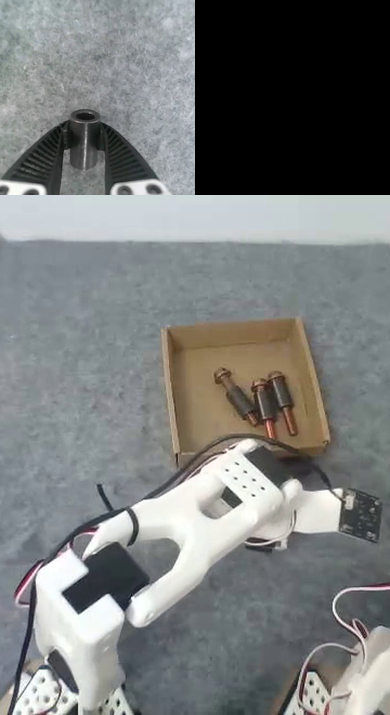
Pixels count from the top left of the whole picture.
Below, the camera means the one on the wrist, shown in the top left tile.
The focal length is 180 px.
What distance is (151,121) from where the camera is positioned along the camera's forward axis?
0.443 feet

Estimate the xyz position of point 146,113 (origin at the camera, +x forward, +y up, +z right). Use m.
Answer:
(0.134, -0.012, 0.036)

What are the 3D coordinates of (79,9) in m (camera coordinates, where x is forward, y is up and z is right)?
(0.124, 0.059, -0.012)

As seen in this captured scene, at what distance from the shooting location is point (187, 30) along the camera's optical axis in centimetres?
13.2

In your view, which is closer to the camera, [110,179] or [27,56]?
[110,179]

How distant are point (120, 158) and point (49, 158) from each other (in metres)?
0.036

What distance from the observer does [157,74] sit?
133 mm

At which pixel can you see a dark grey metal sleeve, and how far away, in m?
(83, 152), 0.113 m

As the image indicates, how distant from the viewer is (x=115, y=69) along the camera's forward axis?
130mm

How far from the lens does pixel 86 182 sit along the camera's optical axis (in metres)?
0.133

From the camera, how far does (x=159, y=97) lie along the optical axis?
134 mm

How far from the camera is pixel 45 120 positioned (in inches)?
5.00

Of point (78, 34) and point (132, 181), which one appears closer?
point (132, 181)

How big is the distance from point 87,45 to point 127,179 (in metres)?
0.088

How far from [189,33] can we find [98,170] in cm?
11.9

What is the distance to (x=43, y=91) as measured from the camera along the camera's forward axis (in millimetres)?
126

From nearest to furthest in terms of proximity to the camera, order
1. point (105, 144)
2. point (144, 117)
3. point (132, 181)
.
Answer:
1. point (132, 181)
2. point (105, 144)
3. point (144, 117)

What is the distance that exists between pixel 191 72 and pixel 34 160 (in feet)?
0.394
